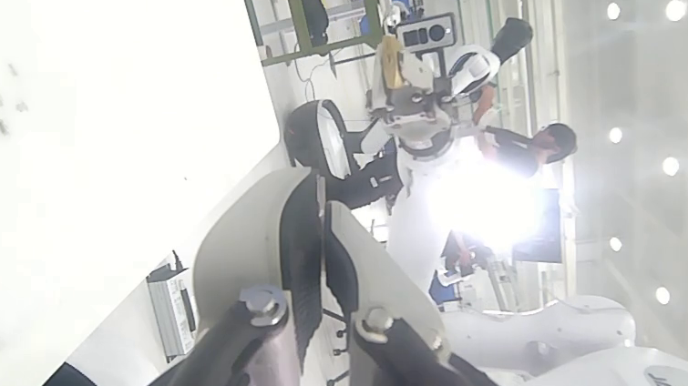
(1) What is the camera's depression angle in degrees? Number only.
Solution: 10
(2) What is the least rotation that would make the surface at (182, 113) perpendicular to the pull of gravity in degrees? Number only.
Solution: 0
